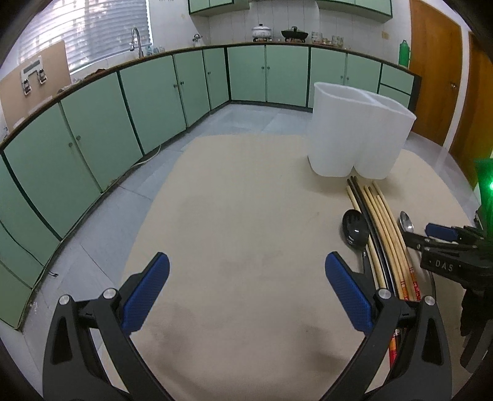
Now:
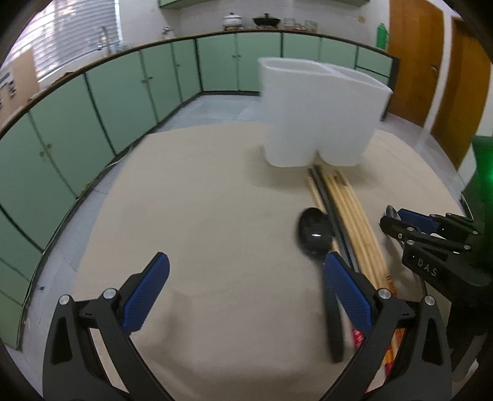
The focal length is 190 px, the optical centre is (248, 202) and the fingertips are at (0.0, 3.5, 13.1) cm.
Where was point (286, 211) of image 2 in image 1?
[333, 212]
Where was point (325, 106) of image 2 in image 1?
[367, 128]
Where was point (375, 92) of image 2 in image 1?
[405, 119]
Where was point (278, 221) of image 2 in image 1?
[326, 220]
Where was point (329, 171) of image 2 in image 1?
[364, 182]
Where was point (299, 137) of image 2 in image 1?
[343, 152]
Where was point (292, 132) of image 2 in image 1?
[338, 148]
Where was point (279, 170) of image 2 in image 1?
[323, 179]
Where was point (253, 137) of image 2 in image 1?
[296, 149]
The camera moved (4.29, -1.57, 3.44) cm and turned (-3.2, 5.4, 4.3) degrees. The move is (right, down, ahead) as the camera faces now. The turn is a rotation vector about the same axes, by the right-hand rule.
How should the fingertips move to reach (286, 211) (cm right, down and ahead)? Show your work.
Same point in image 1: (333, 212)
Lens distortion: too large to triangulate
Depth ≈ 18.6 cm
Right of the camera = (x - centre x) * depth / focal length = (286 - 248) * 18.6 / 190 = 3.7 cm
Down from the camera = (y - centre y) * depth / focal length = (211 - 202) * 18.6 / 190 = 0.9 cm
Offset = (right, down, depth) - fingertips = (3.7, 0.9, 18.6) - (0.0, 3.5, 13.1) = (3.7, -2.6, 5.5) cm
If I closed now, would that point be between the fingertips? no
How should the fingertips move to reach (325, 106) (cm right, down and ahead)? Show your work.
Same point in image 1: (367, 128)
Lens distortion: too large to triangulate
Depth ≈ 15.4 cm
Right of the camera ≈ 7.4 cm
Down from the camera ≈ -9.2 cm
Offset = (right, down, depth) - fingertips = (7.4, -9.2, 15.4) - (0.0, 3.5, 13.1) = (7.4, -12.7, 2.3) cm
If I closed now, would that point be between the fingertips? no
